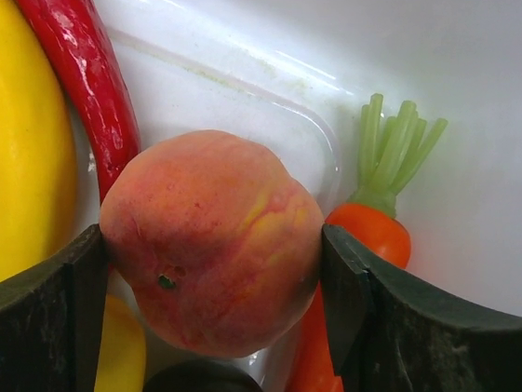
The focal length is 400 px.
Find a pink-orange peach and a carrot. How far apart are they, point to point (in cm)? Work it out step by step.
Pink-orange peach: at (213, 227), depth ≈ 11.1 cm
Carrot: at (370, 227), depth ≈ 16.9 cm
Gap across the image ≈ 6.3 cm
Depth gap = 16.9 - 11.1 = 5.8 cm
Total distance = sqrt(gap across the image^2 + depth gap^2) = sqrt(6.3^2 + 5.8^2) = 8.6 cm
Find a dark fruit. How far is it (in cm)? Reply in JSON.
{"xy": [202, 385], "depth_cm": 15.9}
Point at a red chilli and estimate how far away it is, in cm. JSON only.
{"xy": [82, 59], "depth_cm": 15.0}
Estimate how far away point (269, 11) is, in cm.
17.4
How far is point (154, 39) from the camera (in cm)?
17.8
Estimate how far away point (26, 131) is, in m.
0.141
